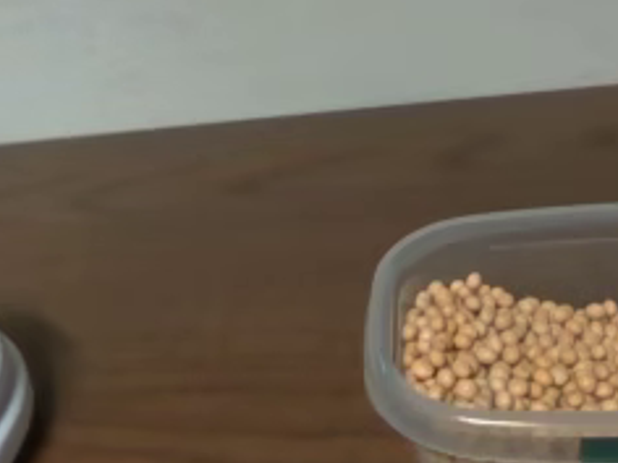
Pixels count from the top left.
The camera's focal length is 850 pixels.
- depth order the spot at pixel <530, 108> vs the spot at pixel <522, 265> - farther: The spot at pixel <530, 108>.
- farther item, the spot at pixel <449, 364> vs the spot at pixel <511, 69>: The spot at pixel <511, 69>.
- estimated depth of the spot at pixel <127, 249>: 49.8 centimeters.
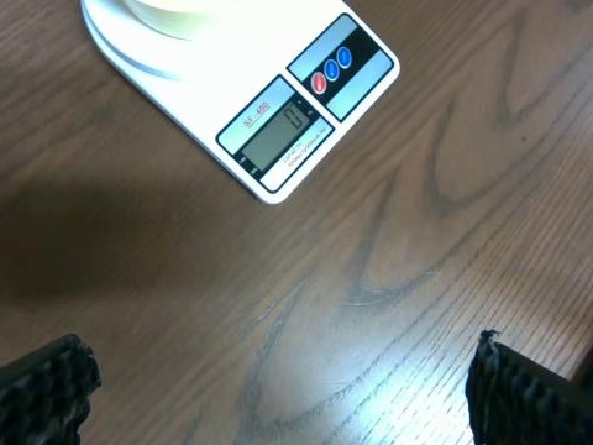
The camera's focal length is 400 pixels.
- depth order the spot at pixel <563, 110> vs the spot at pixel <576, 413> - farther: The spot at pixel <563, 110>.
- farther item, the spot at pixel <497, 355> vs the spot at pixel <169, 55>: The spot at pixel <169, 55>.
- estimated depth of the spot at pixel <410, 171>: 30.8 centimeters.
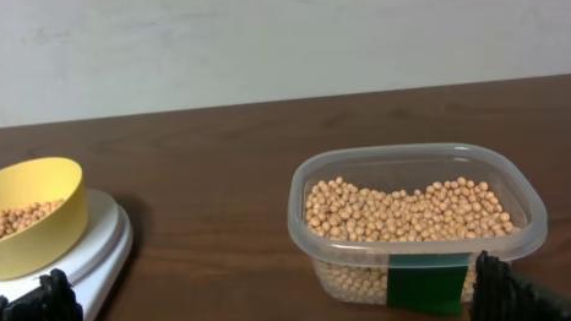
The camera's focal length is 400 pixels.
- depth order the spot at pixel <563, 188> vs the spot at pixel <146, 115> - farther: The spot at pixel <146, 115>.
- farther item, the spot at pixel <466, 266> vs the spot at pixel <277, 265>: The spot at pixel <277, 265>.
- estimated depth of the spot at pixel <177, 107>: 63.5 centimeters.
